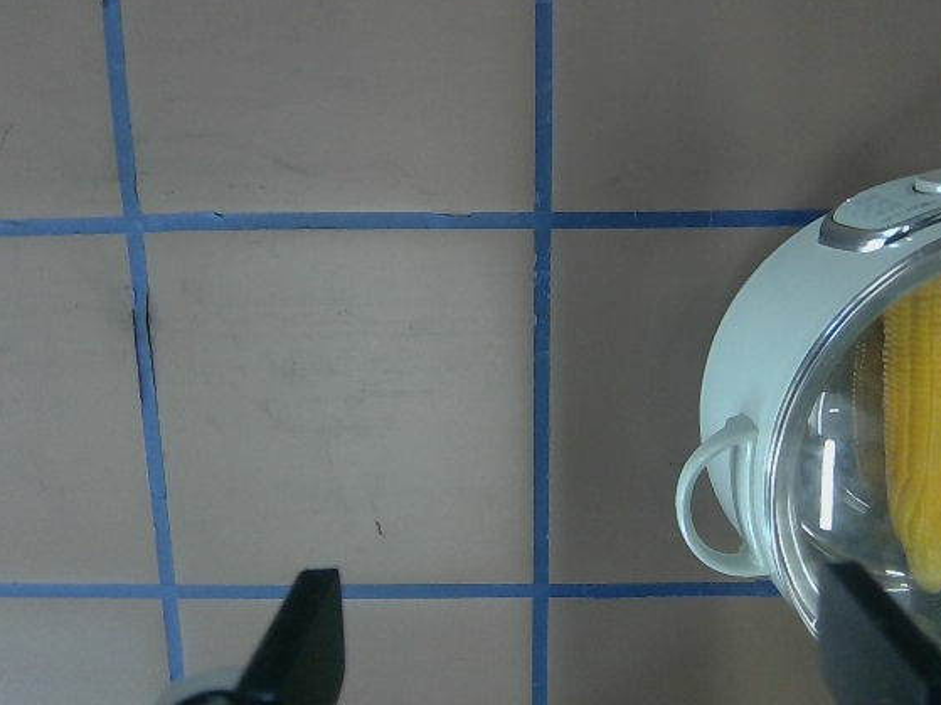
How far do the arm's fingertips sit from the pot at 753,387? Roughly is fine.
23 cm
